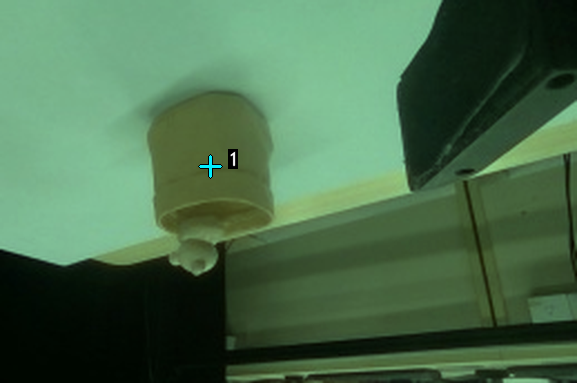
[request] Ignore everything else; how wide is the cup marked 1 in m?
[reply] 0.071 m
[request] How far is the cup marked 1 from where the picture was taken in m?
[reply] 0.286 m
